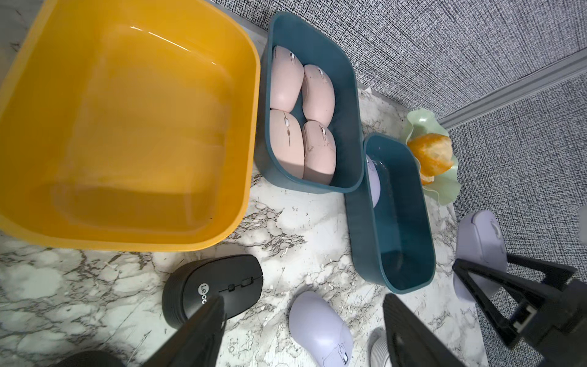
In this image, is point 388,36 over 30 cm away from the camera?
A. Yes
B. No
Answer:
A
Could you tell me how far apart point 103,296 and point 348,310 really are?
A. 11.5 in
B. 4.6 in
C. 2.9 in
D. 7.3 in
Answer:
A
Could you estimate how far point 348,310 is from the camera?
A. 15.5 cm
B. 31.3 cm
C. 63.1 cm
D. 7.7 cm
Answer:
B
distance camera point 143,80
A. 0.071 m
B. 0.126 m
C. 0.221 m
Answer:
C
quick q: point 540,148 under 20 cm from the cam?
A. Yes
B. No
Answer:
B
